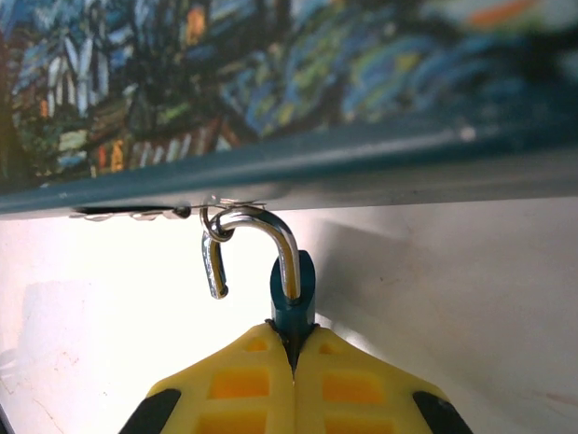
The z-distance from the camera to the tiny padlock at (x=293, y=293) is 8.2 centimeters.
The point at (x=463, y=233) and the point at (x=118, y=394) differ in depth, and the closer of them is the point at (x=463, y=233).
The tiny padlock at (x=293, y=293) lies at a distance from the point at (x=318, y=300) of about 3.4 centimeters.
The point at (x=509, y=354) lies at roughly 8.2 centimeters from the camera.
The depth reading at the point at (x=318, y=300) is 11.4 centimeters.
